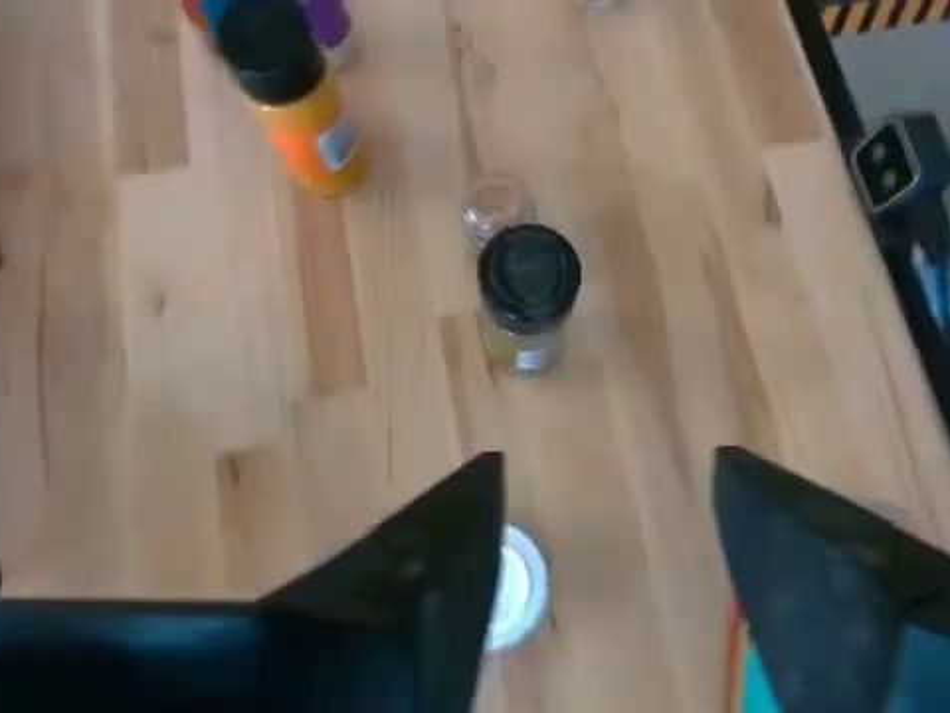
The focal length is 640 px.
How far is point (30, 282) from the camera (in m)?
0.367
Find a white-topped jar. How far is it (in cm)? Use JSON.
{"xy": [523, 575], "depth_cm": 33.4}
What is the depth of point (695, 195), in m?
0.403
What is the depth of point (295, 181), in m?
0.390
